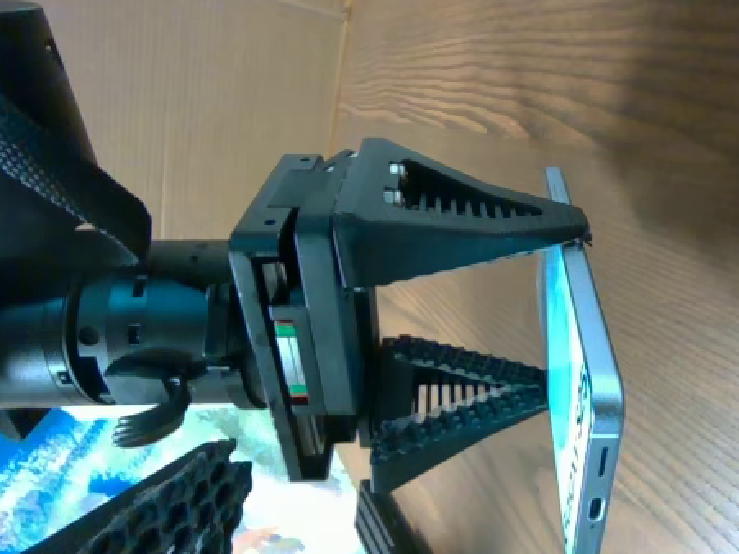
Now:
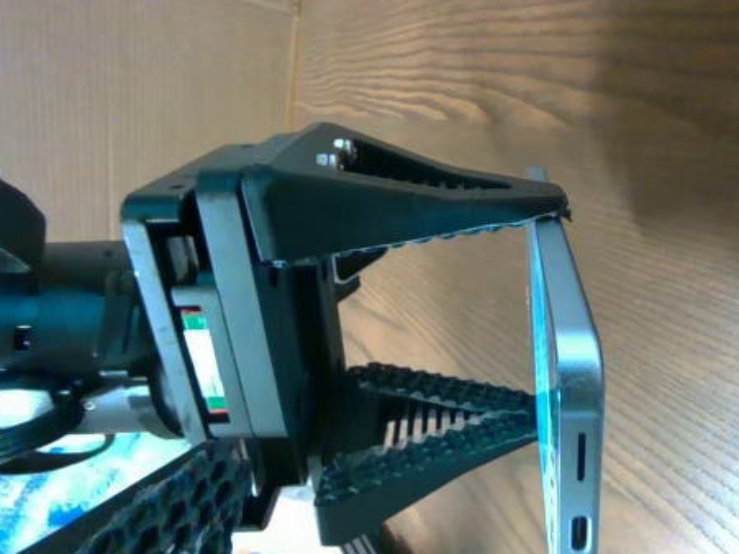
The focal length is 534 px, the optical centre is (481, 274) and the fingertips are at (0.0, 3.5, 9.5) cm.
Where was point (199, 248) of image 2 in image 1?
[290, 272]
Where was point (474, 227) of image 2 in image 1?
[511, 253]
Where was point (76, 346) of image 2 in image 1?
[180, 341]
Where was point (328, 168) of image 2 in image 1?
[395, 206]
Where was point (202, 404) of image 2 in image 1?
[286, 390]
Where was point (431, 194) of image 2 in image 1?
[478, 228]
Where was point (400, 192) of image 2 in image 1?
[455, 230]
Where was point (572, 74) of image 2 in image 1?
[610, 99]
